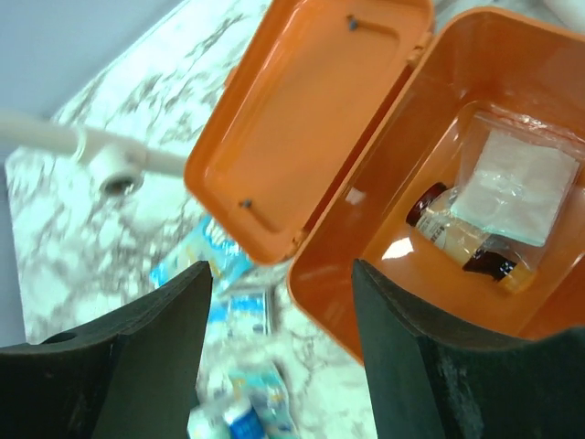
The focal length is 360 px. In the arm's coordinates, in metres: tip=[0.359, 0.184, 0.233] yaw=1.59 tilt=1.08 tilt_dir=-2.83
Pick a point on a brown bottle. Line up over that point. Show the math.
Brown bottle: pixel (480, 251)
Going straight down, the gripper lands at: (397, 267)
Error right in the picture ~ 0.070 m
Error up in the picture ~ 0.011 m
Picture right, in the arm's axes = (cos(yaw), sin(yaw)) = (cos(1.59), sin(1.59)) = (-0.019, 1.000)
Picture up, in the arm's axes = (-sin(yaw), cos(yaw)) = (-1.000, -0.019)
Move = error right * picture right + error up * picture up = 0.070 * (-0.019, 1.000) + 0.011 * (-1.000, -0.019) = (-0.012, 0.070) m
Target = tip + move = (0.359, 0.184) + (-0.012, 0.070) = (0.347, 0.254) m
Length of the move = sqrt((-0.012)**2 + 0.070**2) = 0.071 m
Lined up before the move (within 0.02 m)? 0.071 >= 0.02, so no
